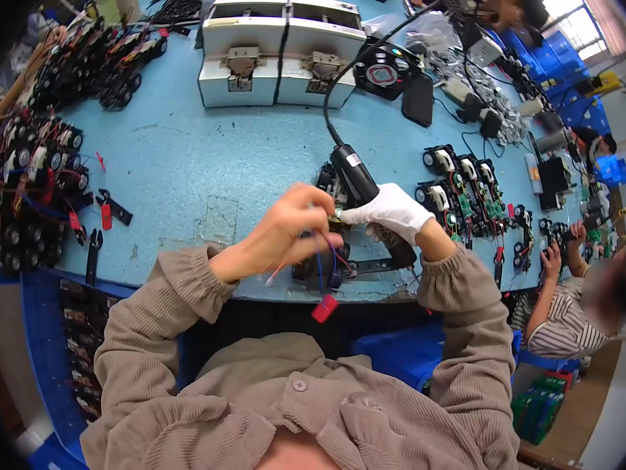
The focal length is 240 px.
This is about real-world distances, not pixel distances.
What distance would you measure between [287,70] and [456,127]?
0.434 meters

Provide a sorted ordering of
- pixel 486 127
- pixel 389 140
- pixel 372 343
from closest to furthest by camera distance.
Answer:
pixel 389 140 → pixel 486 127 → pixel 372 343

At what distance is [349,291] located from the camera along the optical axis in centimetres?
37.5

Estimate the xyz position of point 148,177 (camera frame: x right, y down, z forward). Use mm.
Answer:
(-264, -92, 312)

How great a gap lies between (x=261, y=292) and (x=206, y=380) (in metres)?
0.153

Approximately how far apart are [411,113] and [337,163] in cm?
26.5

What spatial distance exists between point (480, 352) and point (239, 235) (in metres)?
0.370

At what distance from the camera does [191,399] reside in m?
0.164

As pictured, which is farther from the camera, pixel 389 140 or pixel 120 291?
pixel 389 140

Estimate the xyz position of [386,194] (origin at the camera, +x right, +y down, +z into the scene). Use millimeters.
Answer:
(99, -55, 315)

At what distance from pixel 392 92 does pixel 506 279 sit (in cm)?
55.5

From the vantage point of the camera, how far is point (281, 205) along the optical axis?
0.865 ft

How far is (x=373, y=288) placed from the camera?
38.5 centimetres

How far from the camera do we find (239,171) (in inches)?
14.00

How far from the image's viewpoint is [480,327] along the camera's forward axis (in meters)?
0.240

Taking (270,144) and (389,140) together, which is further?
(389,140)

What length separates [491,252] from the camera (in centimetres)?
46.8

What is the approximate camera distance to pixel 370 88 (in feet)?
1.403

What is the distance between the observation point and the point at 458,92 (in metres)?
0.472

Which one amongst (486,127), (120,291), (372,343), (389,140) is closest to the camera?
(120,291)

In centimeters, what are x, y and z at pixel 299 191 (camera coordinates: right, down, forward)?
(-1.5, -4.9, 27.0)

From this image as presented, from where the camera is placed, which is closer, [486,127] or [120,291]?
[120,291]

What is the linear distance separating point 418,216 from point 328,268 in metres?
0.145
